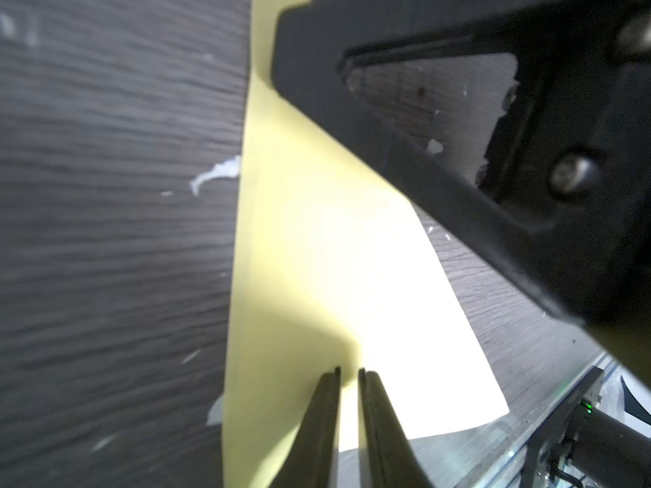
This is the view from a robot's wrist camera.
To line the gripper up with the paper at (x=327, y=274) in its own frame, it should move 0.4 cm left and 4.0 cm up.
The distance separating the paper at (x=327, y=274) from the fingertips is 4.1 cm.
